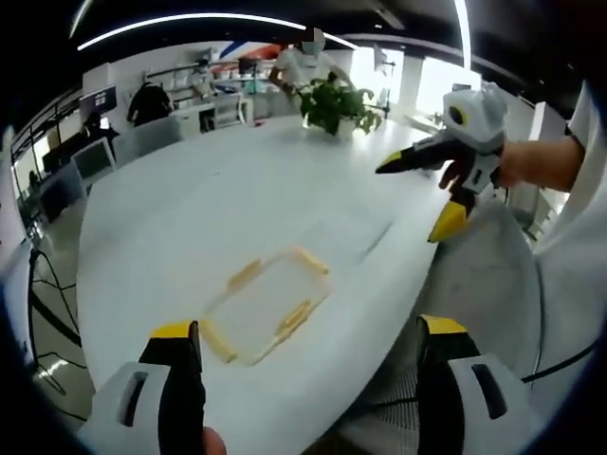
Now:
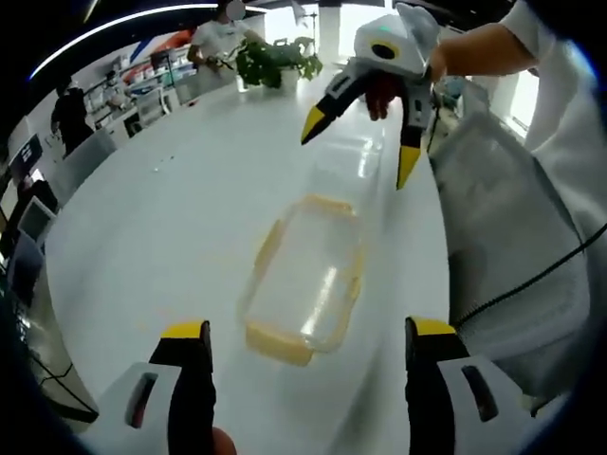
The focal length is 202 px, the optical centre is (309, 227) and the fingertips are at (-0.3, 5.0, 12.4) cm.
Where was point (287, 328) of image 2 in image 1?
[227, 337]
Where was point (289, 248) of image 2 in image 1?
[260, 284]
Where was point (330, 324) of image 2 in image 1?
[256, 347]
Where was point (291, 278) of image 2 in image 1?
[249, 305]
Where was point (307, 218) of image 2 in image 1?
[287, 267]
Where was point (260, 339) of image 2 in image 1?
[209, 335]
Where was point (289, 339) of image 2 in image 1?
[226, 345]
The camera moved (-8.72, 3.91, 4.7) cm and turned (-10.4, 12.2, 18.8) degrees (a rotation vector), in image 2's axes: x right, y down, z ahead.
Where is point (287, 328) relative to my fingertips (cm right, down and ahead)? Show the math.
Same point in image 1: (227, 337)
Lens distortion: too large to triangulate
Depth by eye ≈ 17.8 cm
Right of the camera ≈ -2.1 cm
Down from the camera ≈ 9.8 cm
From the fingertips = (right, down, depth) - fingertips = (-2.1, 9.8, 17.8) - (-0.3, 5.0, 12.4) = (-1.8, 4.8, 5.4) cm
Is that point where the fingertips would close? no
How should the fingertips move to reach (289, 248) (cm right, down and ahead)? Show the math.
Same point in image 1: (260, 284)
Lens distortion: small
Corrected for the turn = (260, 284) rotated by (10.4, -12.2, -18.8) degrees = (231, 269)
Parallax in x = 231 - 289 = -58 px
Pixels from centre = 231 - 309 = -78 px
Depth = (focal length * move right - pixels from centre * move ahead) / parallax = (202 * (-8.72) - (-78) * 4.7) / (-58) = (-1761.44 - (-366.6)) / (-58) = -1394.84 / (-58) = 24.0 cm
Right of the camera = (x - centre x) * depth / focal length = (289 - 309) * 24.0 / 202 = -2.4 cm
Down from the camera = (y - centre y) * depth / focal length = (248 - 227) * 24.0 / 202 = 2.5 cm
From the fingertips = (right, down, depth) - fingertips = (-2.4, 2.5, 24.0) - (-0.3, 5.0, 12.4) = (-2.1, -2.5, 11.6) cm
Is that point where the fingertips would close? no
